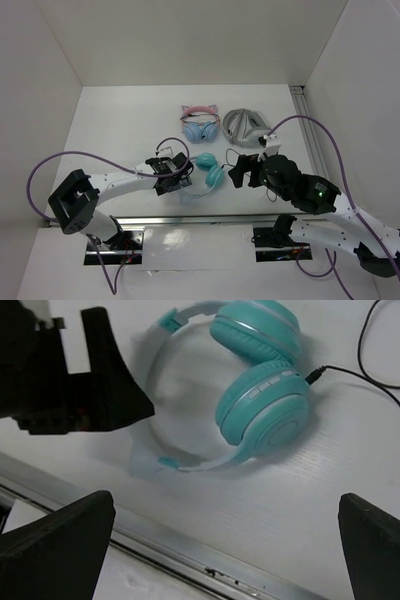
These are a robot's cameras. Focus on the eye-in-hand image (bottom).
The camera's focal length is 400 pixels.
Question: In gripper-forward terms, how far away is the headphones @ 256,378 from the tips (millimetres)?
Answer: Around 176 mm

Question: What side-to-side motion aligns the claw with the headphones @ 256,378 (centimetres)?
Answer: Right: 1.9 cm

